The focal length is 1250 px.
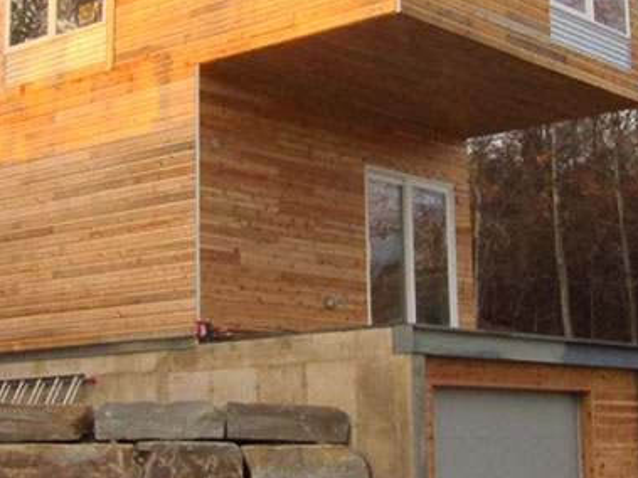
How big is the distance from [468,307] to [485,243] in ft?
41.3

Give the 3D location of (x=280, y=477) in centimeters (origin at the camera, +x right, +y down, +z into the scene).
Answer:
(-25, 151, 799)

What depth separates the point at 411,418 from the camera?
8.20 meters

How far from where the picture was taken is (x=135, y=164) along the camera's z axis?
1024cm

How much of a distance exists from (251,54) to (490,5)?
1.91 metres

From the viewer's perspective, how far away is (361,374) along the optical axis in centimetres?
852

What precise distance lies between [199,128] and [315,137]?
143cm

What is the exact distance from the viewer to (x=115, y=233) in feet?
33.6

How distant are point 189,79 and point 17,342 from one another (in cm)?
276

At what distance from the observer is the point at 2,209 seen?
11122mm

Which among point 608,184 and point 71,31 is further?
point 608,184

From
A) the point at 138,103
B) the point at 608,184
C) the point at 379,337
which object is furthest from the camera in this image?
the point at 608,184

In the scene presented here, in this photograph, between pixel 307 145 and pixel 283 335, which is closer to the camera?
pixel 283 335

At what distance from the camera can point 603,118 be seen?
24.4 metres

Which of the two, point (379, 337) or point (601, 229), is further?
point (601, 229)

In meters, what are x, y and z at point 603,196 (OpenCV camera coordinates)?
(5.46, -0.83, 24.07)

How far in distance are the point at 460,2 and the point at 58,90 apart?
3.74 metres

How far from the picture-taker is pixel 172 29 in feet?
33.4

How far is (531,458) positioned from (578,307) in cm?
1621

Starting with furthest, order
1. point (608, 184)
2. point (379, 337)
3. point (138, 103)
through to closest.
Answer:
point (608, 184), point (138, 103), point (379, 337)

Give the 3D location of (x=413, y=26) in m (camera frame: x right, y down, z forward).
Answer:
(0.69, -1.56, 9.10)

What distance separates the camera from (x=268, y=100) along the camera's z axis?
1061cm

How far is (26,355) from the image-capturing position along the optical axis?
1064cm
